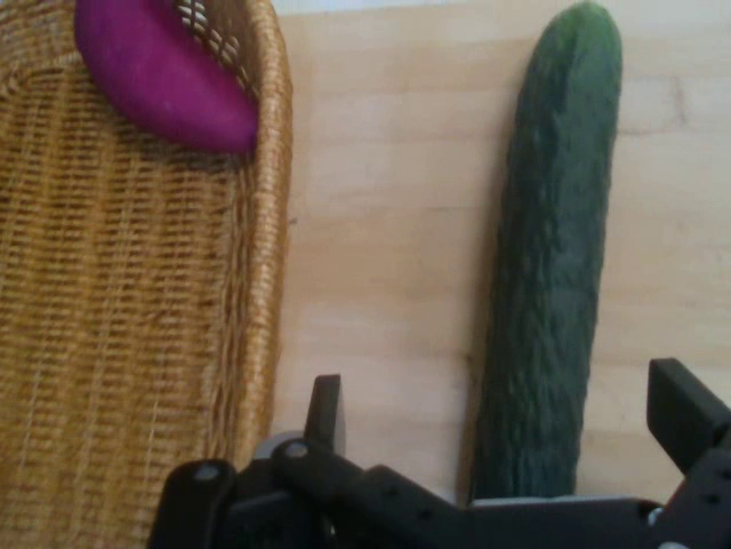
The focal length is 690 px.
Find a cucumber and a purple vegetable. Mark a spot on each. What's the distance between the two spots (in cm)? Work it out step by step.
Cucumber: at (560, 228), depth: about 24.4 cm
Purple vegetable: at (161, 73), depth: about 29.1 cm
Offset across the image: about 16.8 cm
Depth offset = 29.1 - 24.4 = 4.7 cm
Straight-line distance = sqrt(offset across the image^2 + depth offset^2) = sqrt(16.8^2 + 4.7^2) = 17.4 cm
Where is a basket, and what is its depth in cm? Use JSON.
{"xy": [115, 344], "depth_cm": 29.8}
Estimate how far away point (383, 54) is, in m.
0.32
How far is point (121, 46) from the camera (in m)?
0.29
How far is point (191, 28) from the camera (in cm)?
33.3
